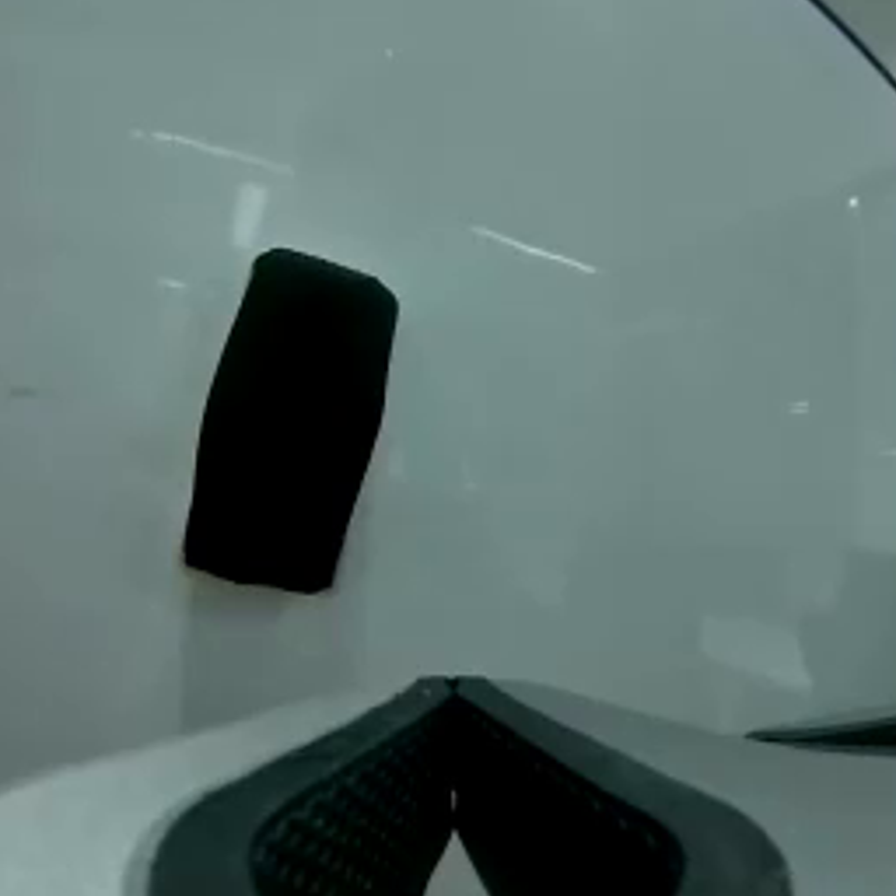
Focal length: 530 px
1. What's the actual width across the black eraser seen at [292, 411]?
Maybe 2.3 inches.
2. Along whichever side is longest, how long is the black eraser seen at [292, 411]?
Approximately 4.5 inches.
